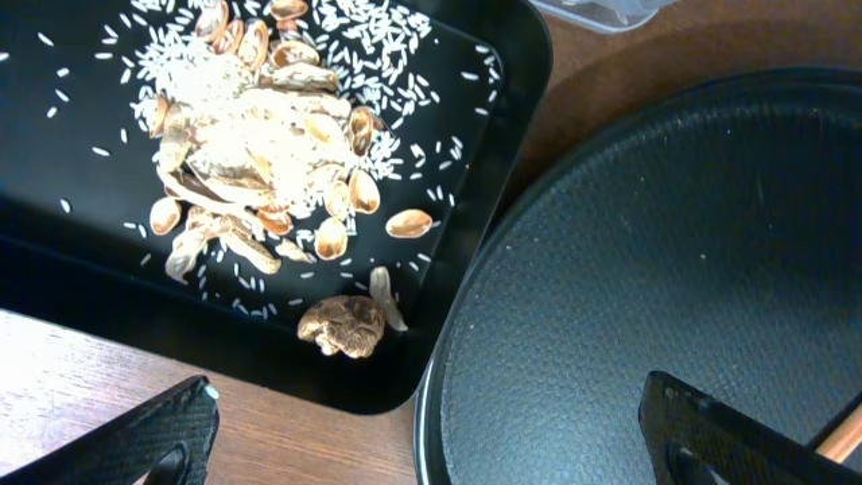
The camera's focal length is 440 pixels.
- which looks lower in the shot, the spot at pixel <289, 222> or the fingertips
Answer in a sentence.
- The fingertips are lower in the shot.
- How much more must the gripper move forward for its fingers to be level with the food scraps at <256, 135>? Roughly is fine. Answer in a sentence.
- Projected onto the approach axis, the distance from the fingertips to the food scraps at <256, 135> comes to 0.12 m.
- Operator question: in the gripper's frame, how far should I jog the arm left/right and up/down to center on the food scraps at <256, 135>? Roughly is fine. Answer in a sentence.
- To center the food scraps at <256, 135> on the tool axis, the gripper moves 0.08 m left and 0.03 m up.
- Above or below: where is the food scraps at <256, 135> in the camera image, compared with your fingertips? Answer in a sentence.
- The food scraps at <256, 135> appears above the fingertips in the camera image.
